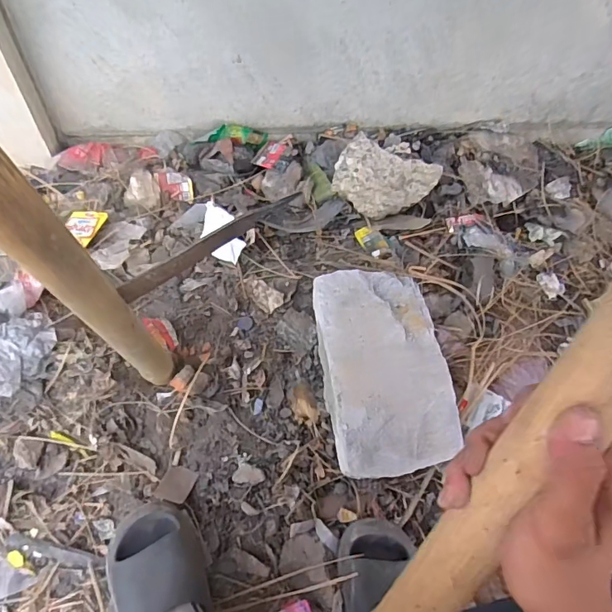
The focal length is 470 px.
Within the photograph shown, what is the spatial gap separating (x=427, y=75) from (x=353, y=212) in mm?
344

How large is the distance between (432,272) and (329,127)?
43.7 cm

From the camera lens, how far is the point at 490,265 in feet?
3.212

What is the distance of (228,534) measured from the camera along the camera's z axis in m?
0.711

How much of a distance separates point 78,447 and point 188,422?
17.6 centimetres

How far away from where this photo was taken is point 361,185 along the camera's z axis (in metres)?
1.000

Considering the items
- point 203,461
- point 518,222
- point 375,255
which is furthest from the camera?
point 518,222

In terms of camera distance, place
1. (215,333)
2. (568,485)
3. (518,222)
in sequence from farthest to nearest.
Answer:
(518,222), (215,333), (568,485)

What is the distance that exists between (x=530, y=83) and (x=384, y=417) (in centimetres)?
87.2

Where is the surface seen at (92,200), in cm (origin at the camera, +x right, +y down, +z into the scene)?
(-46.4, -22.9, 101.3)

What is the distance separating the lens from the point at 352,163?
99.9cm

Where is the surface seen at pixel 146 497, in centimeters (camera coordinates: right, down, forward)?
(-24.6, 29.6, 72.3)

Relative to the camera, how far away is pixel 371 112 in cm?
111.1

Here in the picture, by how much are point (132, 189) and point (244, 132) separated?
0.292m

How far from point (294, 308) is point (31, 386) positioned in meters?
0.475

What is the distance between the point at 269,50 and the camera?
959 millimetres

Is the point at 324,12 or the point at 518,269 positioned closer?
the point at 324,12

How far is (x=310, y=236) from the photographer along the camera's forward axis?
41.54 inches

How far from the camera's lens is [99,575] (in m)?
0.666

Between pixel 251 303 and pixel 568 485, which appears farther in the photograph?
pixel 251 303

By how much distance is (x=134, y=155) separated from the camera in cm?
108.0

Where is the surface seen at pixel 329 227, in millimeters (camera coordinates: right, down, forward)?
(54, -178, 1066)

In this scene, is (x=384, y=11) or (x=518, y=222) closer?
(x=384, y=11)
